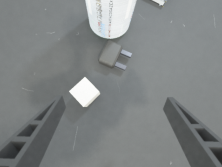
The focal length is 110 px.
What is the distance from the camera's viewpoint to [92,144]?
0.138 meters

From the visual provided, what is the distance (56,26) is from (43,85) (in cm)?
10.0

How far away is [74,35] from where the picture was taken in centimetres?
17.0

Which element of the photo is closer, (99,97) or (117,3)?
(117,3)

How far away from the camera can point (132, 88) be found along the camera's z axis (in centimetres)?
15.7

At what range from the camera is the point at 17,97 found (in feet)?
0.477

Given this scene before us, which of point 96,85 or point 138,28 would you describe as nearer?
point 96,85

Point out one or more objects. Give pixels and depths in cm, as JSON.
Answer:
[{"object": "block", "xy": [85, 92], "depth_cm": 12.7}, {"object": "charger", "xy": [112, 55], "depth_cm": 15.0}]

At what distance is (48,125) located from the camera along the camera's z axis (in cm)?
6.5

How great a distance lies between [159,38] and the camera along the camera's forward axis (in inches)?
6.97

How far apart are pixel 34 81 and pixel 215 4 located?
0.342 metres

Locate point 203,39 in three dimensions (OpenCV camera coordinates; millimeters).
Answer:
(156, -75, 181)

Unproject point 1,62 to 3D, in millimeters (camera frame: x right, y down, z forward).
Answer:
(-163, -31, 154)

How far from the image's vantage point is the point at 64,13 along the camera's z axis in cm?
17.8

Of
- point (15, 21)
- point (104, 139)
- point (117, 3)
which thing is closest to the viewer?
point (117, 3)

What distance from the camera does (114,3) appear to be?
109 millimetres

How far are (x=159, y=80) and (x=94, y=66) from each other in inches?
3.97

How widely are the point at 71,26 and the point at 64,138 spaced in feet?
0.559
